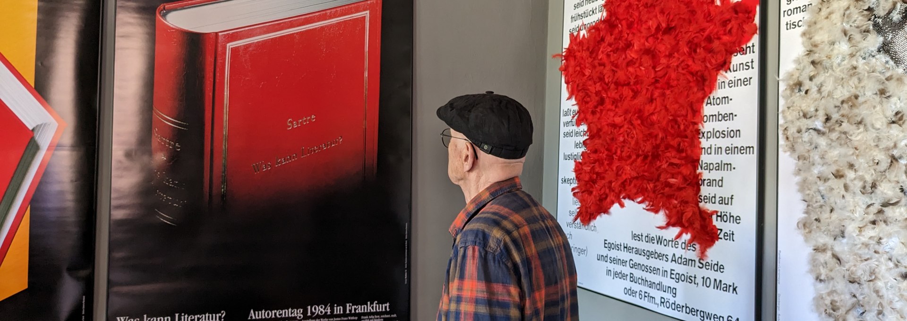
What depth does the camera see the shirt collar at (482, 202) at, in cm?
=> 164.4 cm
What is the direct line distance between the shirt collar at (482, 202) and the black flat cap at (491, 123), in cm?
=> 20.5 cm
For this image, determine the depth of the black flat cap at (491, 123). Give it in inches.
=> 64.4 in
